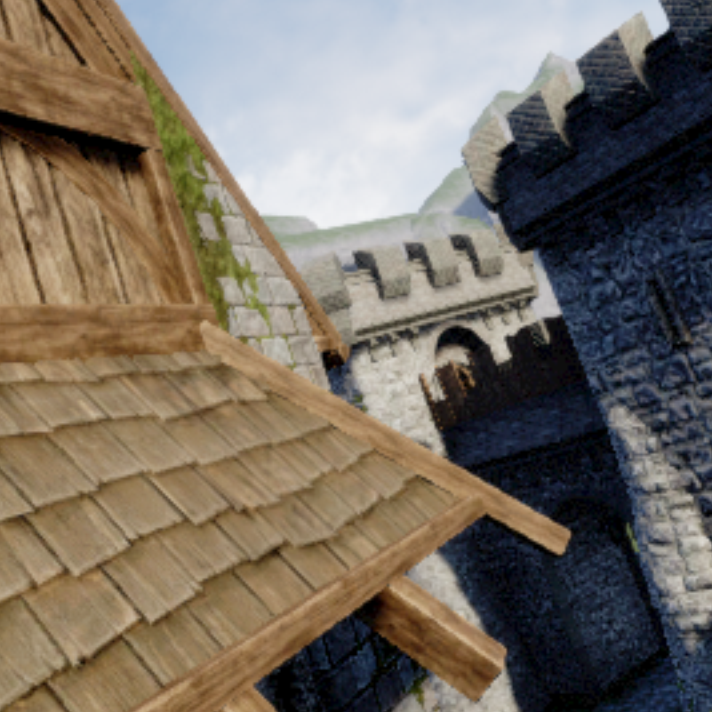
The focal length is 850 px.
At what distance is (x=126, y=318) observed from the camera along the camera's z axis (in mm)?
3798

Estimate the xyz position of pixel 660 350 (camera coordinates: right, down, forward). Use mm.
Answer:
(7389, -222, 20504)

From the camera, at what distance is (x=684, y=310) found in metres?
19.7

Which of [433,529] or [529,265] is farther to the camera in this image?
[529,265]

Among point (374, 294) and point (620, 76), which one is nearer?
point (620, 76)

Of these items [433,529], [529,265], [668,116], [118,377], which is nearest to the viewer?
[118,377]

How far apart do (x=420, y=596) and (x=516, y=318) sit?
3327cm

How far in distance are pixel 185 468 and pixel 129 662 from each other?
1.02 metres

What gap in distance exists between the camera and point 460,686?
3420mm

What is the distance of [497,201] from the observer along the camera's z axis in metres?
22.6

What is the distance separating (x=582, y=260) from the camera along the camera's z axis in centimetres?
2173

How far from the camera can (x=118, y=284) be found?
13.1ft

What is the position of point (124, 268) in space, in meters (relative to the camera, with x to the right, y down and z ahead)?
(-1.09, -0.44, 4.05)

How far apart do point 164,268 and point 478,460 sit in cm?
2763

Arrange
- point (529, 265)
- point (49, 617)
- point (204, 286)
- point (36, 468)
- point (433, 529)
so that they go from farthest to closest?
point (529, 265) > point (204, 286) > point (433, 529) > point (36, 468) > point (49, 617)

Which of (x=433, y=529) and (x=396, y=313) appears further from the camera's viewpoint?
(x=396, y=313)

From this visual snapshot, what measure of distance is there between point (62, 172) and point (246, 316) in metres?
1.23

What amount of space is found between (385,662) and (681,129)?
1648cm

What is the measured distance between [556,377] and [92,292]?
24233 mm

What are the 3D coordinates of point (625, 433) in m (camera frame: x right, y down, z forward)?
(6.88, 1.86, 21.73)

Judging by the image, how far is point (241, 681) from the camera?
8.08 ft

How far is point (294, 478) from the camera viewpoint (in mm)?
3632

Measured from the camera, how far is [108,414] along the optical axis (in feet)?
10.7
